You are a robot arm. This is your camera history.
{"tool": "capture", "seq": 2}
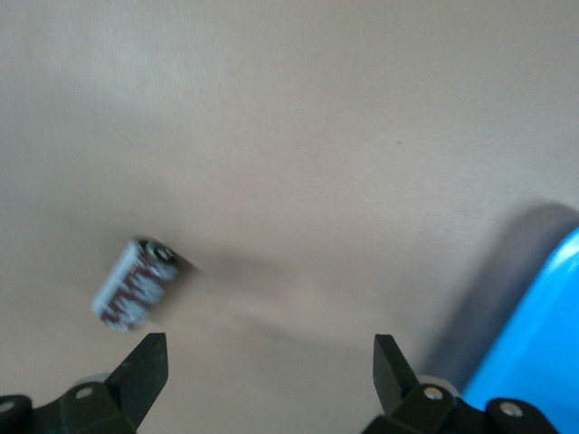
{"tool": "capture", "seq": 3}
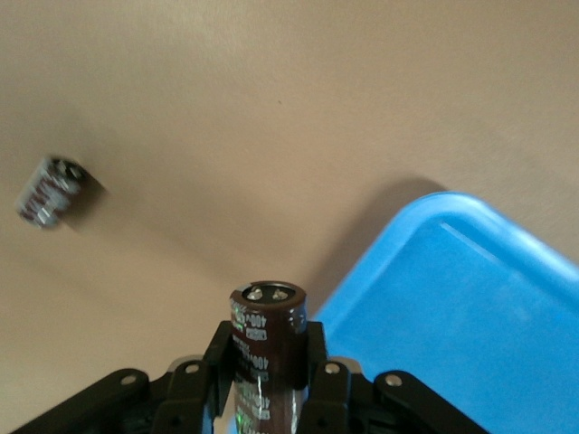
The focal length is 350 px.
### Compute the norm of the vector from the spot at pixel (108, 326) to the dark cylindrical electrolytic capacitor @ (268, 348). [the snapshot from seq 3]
0.224 metres

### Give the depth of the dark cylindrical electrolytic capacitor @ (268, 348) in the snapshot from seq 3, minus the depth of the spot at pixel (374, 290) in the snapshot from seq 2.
-0.097 metres

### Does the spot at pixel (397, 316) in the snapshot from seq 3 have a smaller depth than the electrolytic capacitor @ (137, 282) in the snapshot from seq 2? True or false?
false

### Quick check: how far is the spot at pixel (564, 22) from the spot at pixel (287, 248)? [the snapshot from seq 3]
0.219 metres

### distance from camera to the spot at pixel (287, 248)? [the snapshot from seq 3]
0.259 metres

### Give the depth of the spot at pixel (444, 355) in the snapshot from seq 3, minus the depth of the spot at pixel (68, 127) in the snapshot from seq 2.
0.058 metres

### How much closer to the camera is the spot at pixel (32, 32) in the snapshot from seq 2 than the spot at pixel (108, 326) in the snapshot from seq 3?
0.100 metres

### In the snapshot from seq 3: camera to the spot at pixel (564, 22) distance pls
0.204 metres

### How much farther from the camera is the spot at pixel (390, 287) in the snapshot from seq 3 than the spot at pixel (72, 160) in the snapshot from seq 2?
0.048 metres

